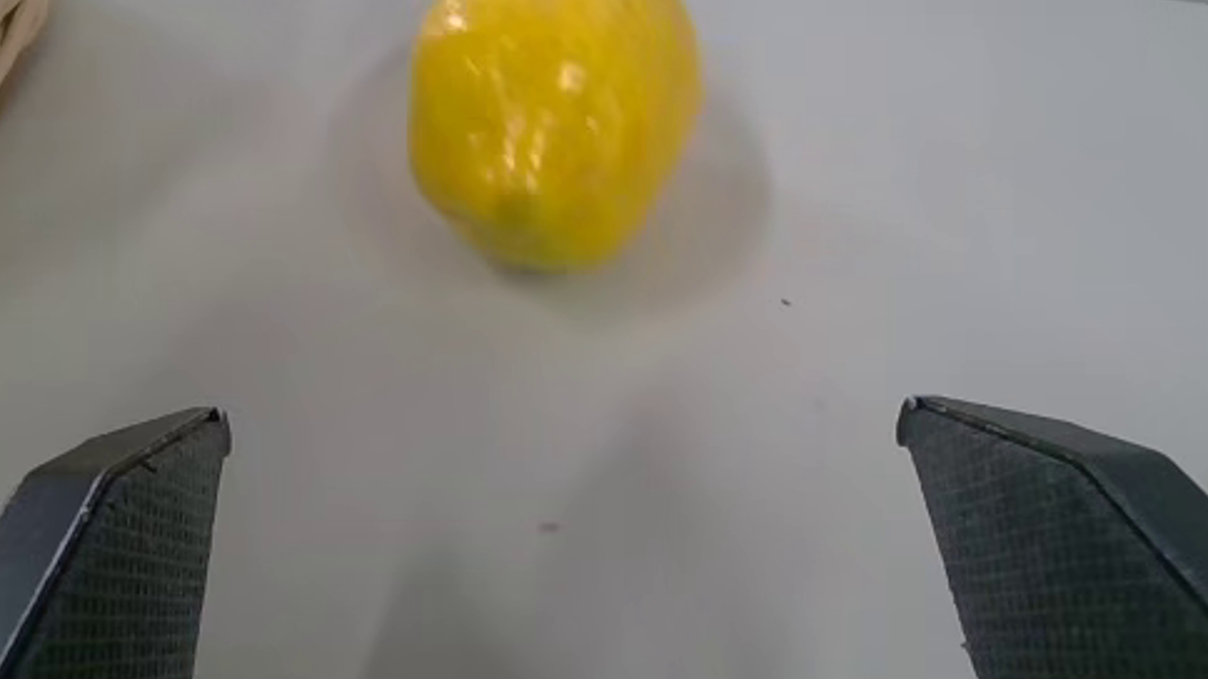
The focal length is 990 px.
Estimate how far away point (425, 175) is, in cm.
15.8
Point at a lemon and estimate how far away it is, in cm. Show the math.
Location: (555, 88)
Edge pixels: (425, 23), (681, 158)
Apparent size = √((681 − 425)² + (158 − 23)²) = 289 px
Real size ≈ 4.7 cm
Distance = focal length × real size ÷ apparent size = 990 × 4.7 ÷ 289 = 16.1 cm
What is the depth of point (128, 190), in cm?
19.0
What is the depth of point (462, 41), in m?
0.153
